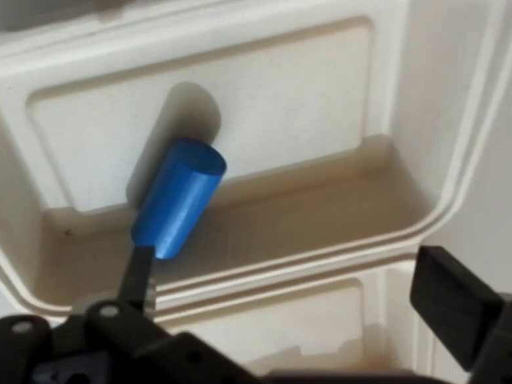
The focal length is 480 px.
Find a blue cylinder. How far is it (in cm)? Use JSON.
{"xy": [192, 169], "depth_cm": 23.7}
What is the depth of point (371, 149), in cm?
27.5
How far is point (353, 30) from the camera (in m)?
0.225
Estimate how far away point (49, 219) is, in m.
0.269
